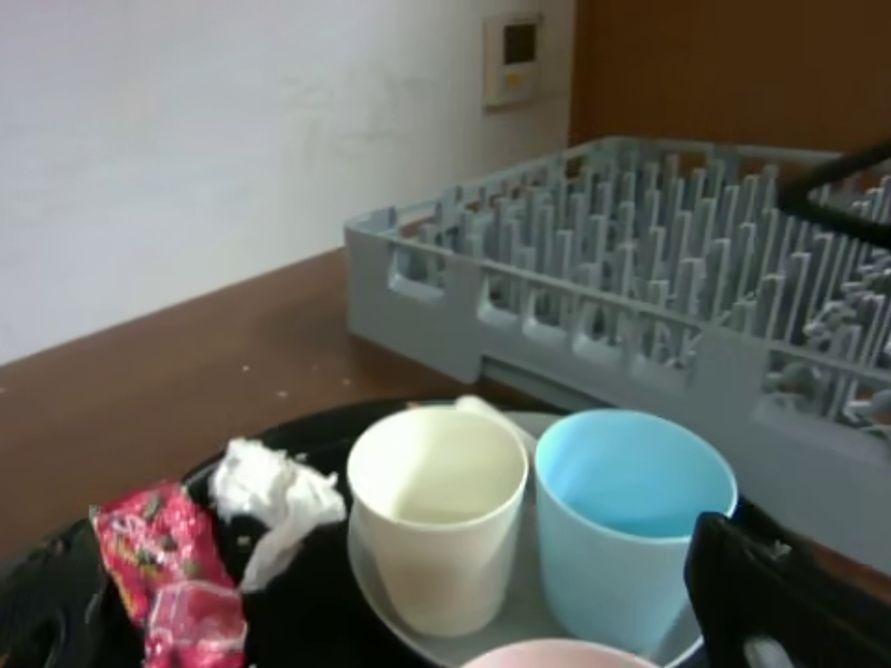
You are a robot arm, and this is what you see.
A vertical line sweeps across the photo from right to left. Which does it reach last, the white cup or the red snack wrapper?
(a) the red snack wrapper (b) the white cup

(a) the red snack wrapper

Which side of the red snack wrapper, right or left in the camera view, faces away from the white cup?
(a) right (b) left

(b) left

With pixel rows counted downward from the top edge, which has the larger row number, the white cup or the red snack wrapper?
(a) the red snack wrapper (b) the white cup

(a) the red snack wrapper

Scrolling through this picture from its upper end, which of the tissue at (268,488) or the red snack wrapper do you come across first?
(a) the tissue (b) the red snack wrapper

(a) the tissue

